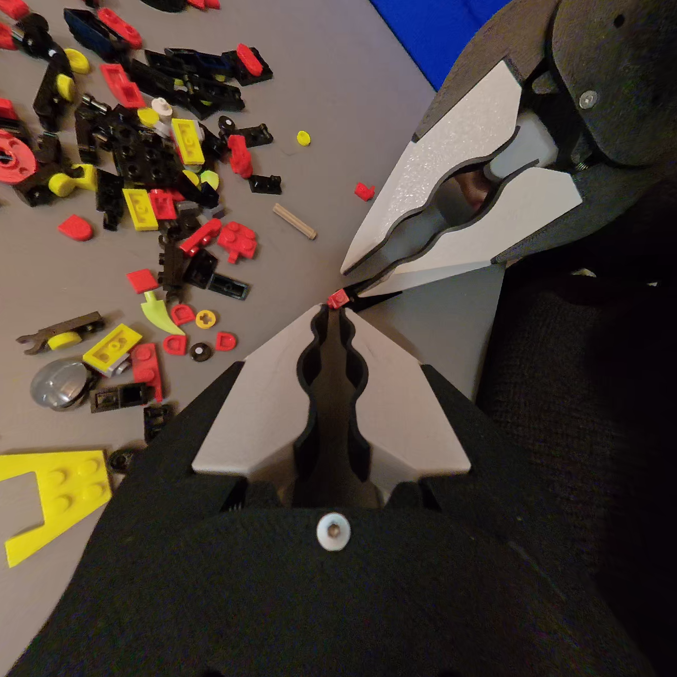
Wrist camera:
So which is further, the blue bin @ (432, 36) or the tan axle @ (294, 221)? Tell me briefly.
The blue bin.
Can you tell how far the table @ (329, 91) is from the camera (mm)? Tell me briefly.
Depth: 191 mm.
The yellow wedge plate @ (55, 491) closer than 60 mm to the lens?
no
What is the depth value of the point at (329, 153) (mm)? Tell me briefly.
Around 180 mm.
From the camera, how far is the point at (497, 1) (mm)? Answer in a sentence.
I'd estimate 206 mm.
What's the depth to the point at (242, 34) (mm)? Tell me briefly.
About 162 mm from the camera.
